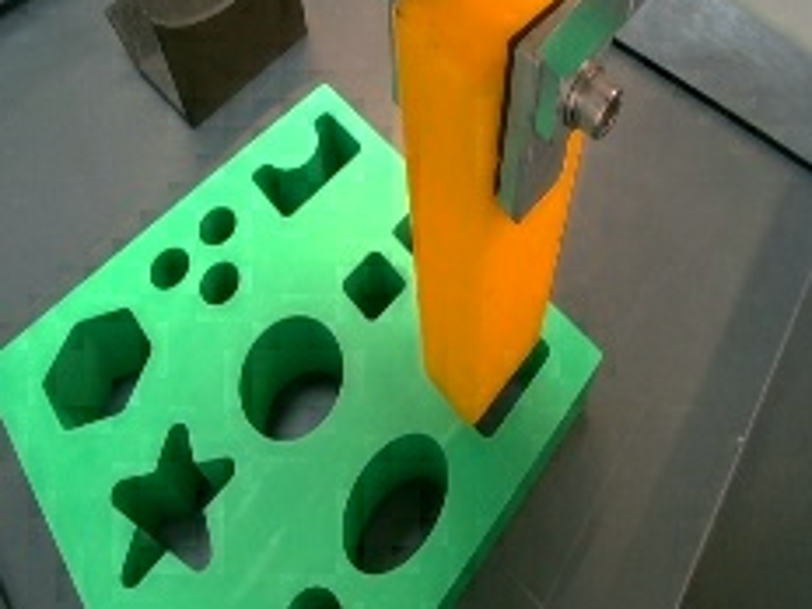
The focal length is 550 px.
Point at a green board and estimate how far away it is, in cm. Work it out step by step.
Position in the image: (239, 456)
Edge pixels: (105, 268), (449, 602)
Size in the image = √((449 - 105)² + (602 - 268)²) = 479 px
Physical size ≈ 23.0 cm
Distance from the camera = focal length × physical size / size in the image = 550 × 23.0 / 479 = 26.4 cm
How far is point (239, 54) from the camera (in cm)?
43.4
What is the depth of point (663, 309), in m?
0.352
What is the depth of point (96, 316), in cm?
29.5
